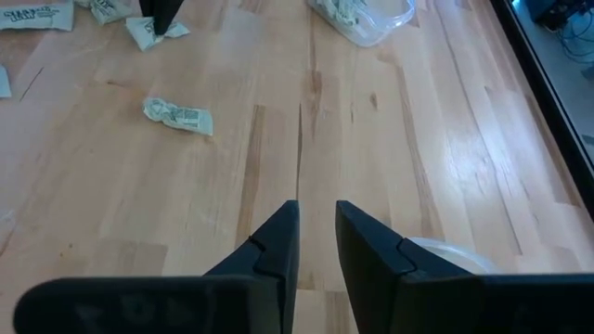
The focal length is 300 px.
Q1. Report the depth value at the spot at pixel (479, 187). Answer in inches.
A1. 12.3 inches

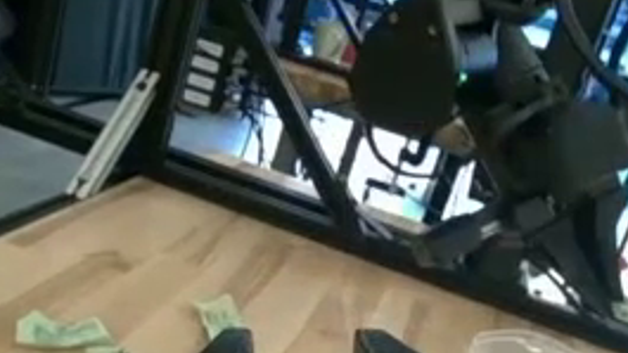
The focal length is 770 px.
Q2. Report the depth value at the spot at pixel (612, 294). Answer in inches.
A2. 18.9 inches

